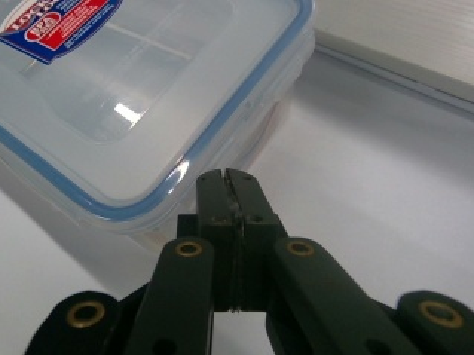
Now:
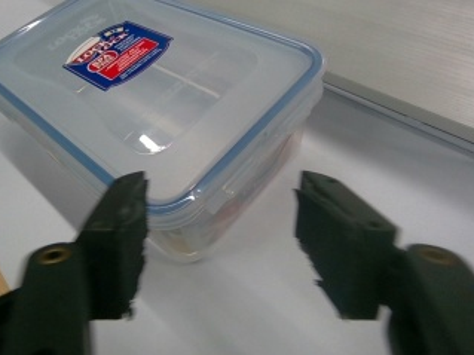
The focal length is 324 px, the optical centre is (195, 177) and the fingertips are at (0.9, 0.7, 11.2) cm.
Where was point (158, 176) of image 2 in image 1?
[121, 168]
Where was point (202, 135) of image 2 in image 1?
[172, 111]
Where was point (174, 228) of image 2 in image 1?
[149, 229]
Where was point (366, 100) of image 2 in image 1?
[369, 64]
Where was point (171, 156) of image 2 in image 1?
[135, 142]
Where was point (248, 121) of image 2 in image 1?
[228, 89]
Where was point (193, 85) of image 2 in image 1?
[158, 46]
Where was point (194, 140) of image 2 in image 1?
[162, 117]
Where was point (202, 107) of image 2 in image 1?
[170, 74]
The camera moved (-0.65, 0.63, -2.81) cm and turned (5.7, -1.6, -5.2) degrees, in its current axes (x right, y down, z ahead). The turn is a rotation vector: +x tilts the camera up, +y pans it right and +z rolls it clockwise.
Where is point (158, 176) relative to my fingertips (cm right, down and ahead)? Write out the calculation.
Same point in image 1: (121, 168)
Lens distortion: small
Without the rotation = (121, 168) rotated by (-5.7, 1.6, 5.2) degrees = (130, 194)
Disparity in x = 130 - 158 = -28 px
Pixels from centre = 130 - 195 = -65 px
Depth = (focal length * move right - pixels from centre * move ahead) / disparity = (324 * (-0.65) - (-65) * (-2.81)) / (-28) = (-210.6 - 182.65) / (-28) = -393.25 / (-28) = 14.0 cm
Right of the camera = (x - centre x) * depth / focal length = (158 - 195) * 14.0 / 324 = -1.6 cm
Down from the camera = (y - centre y) * depth / focal length = (176 - 177) * 14.0 / 324 = 0.0 cm
From the fingertips = (right, down, depth) - fingertips = (-1.6, 0.0, 14.0) - (0.9, 0.7, 11.2) = (-2.5, -0.7, 2.8) cm
Between the fingers? no
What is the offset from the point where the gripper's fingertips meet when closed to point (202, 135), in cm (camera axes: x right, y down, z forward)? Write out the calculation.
Same point in image 1: (172, 111)
Lens distortion: small
Without the rotation = (172, 111) rotated by (-5.7, 1.6, 5.2) degrees = (186, 143)
Disparity in x = 186 - 202 = -16 px
Pixels from centre = 186 - 195 = -9 px
Depth = (focal length * move right - pixels from centre * move ahead) / disparity = (324 * (-0.65) - (-9) * (-2.81)) / (-16) = (-210.6 - 25.29) / (-16) = -235.89 / (-16) = 14.7 cm
Right of the camera = (x - centre x) * depth / focal length = (202 - 195) * 14.7 / 324 = 0.3 cm
Down from the camera = (y - centre y) * depth / focal length = (135 - 177) * 14.7 / 324 = -1.9 cm
From the fingertips = (right, down, depth) - fingertips = (0.3, -1.9, 14.7) - (0.9, 0.7, 11.2) = (-0.6, -2.6, 3.5) cm
Between the fingers? no
